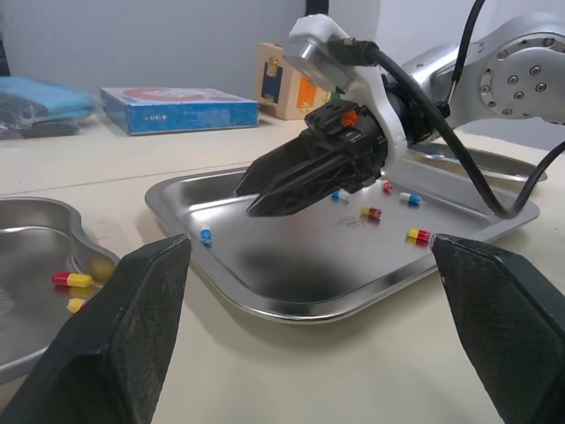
- How far away from the viewer does the spot at pixel (397, 327) sit? Use a full sentence.
- The camera sees the spot at pixel (397, 327) at a depth of 7.1 inches.
- Distance between the spot at pixel (138, 255) and the spot at pixel (312, 315) please
Use a full sentence.
- Measured in 3D, the distance from the spot at pixel (138, 255) to the spot at pixel (312, 315) is 3.7 inches.
- How far is the spot at pixel (204, 162) to the spot at pixel (256, 352)? Use a full sentence.
- Taking depth into account, the spot at pixel (204, 162) and the spot at pixel (256, 352) are 12.4 inches apart.
- What depth does the camera see the spot at pixel (504, 358) at? Use a full sentence.
- The z-distance from the camera to the spot at pixel (504, 358) is 2.8 inches.
- what is distance of the spot at pixel (325, 329) to the camera
Use a full sentence.
- The spot at pixel (325, 329) lies at roughly 6.9 inches from the camera.
- Work out whether the spot at pixel (204, 162) or the spot at pixel (138, 255) is the more distant one. Use a full sentence.
- Looking at the spot at pixel (204, 162) and the spot at pixel (138, 255), the one further back is the spot at pixel (204, 162).
- I'd like the distance from the camera to the spot at pixel (312, 315). Use a full sentence.
- The range from the camera to the spot at pixel (312, 315) is 6.0 inches.
- Find the depth of the spot at pixel (256, 352). Use a full sentence.
- From where the picture was taken, the spot at pixel (256, 352) is about 6.2 inches away.
